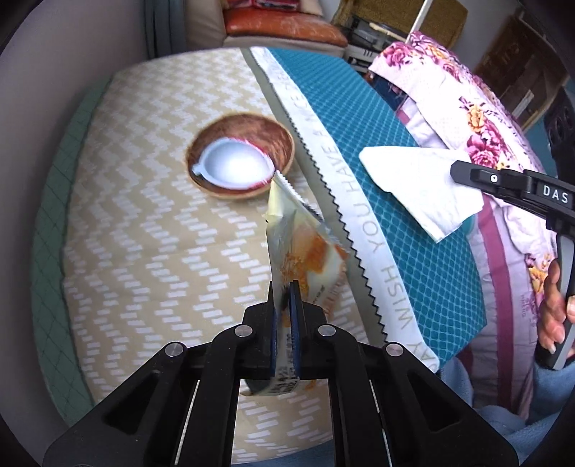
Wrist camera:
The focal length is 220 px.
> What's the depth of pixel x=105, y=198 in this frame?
Approximately 17.6 centimeters.
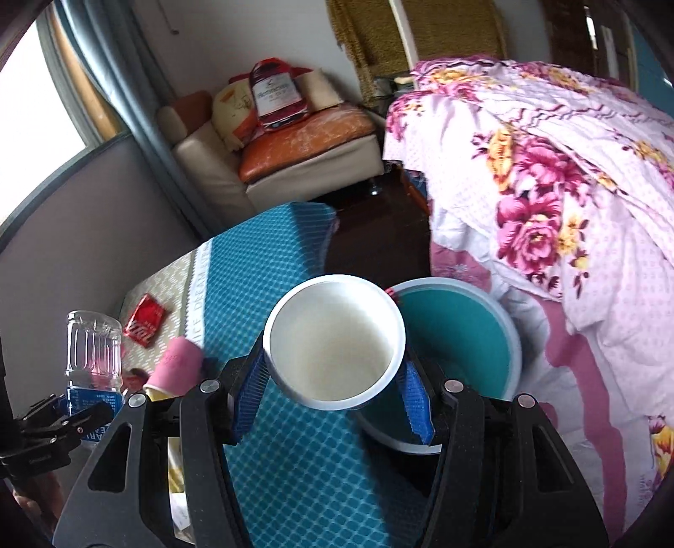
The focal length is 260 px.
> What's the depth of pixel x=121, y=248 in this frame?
Approximately 67.7 centimeters.
